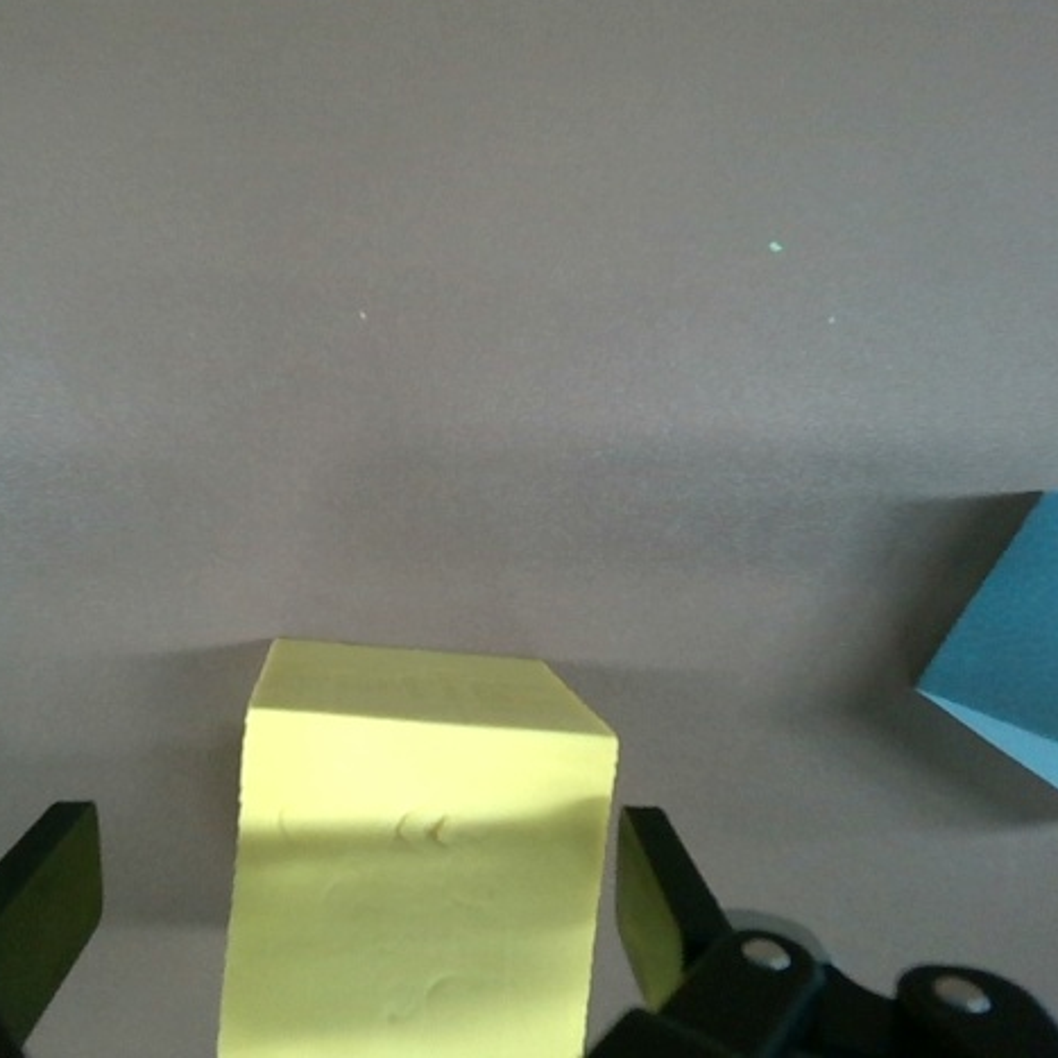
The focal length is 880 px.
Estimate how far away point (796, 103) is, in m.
0.202
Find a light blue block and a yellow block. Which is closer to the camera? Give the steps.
Light blue block: at (1031, 667), depth ≈ 18.4 cm
Yellow block: at (429, 791), depth ≈ 14.2 cm
Compare the depths: 14.2 < 18.4
Closer: yellow block
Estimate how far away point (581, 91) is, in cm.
19.8
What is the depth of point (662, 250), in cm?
20.1
